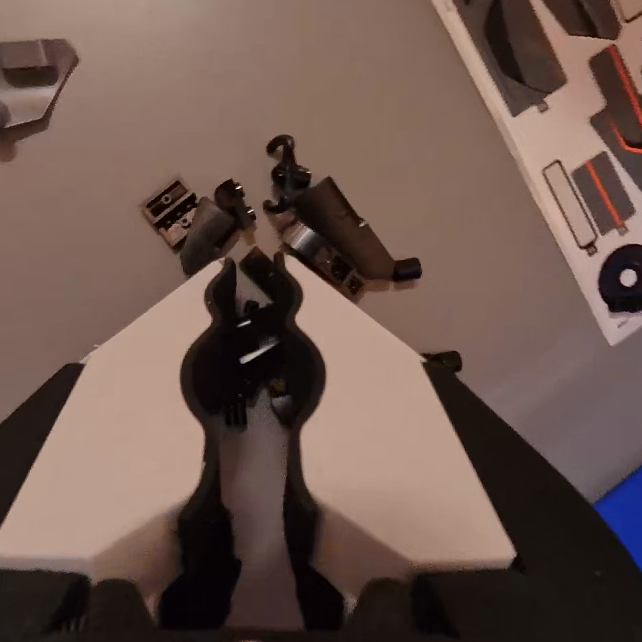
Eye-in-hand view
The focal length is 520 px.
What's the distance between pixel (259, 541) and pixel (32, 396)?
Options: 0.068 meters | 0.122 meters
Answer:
0.122 meters
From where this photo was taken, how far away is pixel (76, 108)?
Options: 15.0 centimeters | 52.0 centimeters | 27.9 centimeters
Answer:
15.0 centimeters
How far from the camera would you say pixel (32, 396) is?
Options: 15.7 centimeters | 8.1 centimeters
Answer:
8.1 centimeters
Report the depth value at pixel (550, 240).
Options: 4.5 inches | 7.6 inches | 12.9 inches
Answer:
7.6 inches
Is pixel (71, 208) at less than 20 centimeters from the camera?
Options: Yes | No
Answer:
Yes
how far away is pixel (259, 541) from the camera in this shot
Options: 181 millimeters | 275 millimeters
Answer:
181 millimeters
